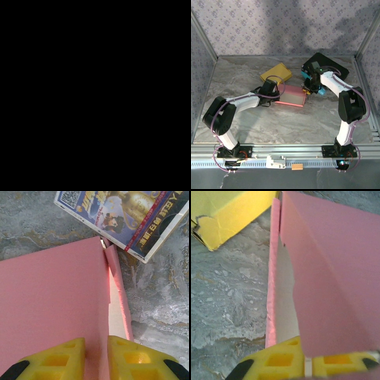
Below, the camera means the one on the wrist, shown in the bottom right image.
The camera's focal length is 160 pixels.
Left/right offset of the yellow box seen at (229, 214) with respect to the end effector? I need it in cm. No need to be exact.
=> My estimate is 5 cm to the left.
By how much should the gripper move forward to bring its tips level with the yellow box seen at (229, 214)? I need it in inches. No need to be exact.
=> Approx. 2 in.
